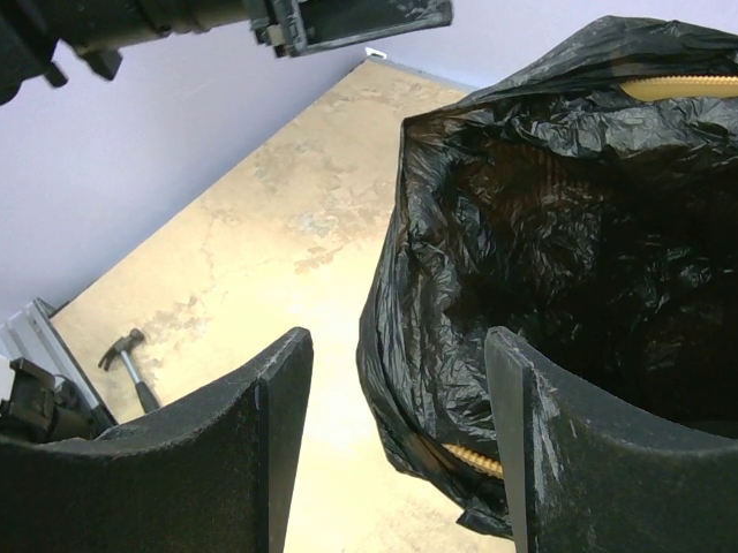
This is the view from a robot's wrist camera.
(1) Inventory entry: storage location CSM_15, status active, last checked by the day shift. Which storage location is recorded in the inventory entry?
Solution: The recorded storage location is CSM_15.
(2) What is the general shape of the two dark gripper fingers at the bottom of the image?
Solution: Wedges tapering toward the tips
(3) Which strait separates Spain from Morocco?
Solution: The Strait of Gibraltar separates Spain from Morocco.
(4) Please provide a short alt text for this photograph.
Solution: A two-fingered gripper is positioned over a worn floor beside a container lined with a black plastic bag.
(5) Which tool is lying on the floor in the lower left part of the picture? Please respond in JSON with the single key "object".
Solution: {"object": "hammer"}
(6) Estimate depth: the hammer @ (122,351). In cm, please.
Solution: Roughly 69.2 centimetres.
